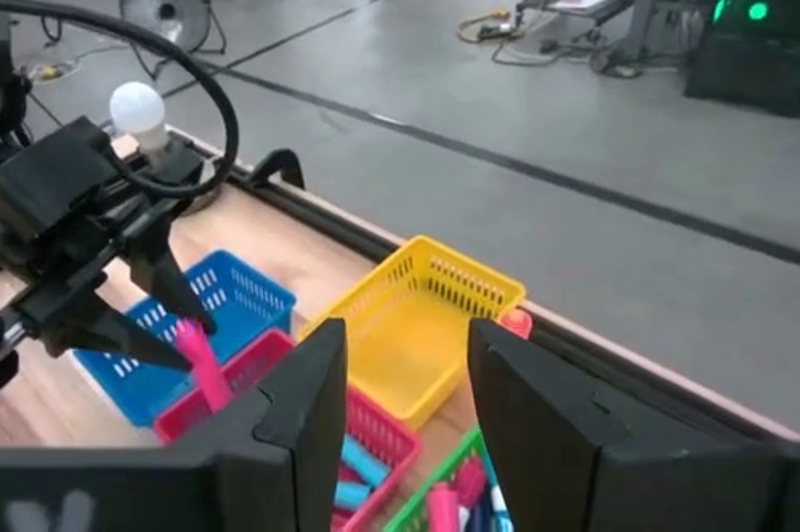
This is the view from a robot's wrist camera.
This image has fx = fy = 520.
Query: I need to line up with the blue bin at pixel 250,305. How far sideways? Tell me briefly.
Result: Maybe 4.4 inches to the left.
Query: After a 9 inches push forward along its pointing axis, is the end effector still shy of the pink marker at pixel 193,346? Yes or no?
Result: No
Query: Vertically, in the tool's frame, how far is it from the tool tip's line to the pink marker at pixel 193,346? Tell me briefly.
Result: About 4.0 inches down.
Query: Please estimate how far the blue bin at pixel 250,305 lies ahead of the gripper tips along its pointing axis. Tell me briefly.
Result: 13.5 inches in the pointing direction.
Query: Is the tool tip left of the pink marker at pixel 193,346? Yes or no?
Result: No
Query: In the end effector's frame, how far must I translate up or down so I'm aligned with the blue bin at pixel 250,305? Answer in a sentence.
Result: It's 6.6 inches down in the gripper's frame.
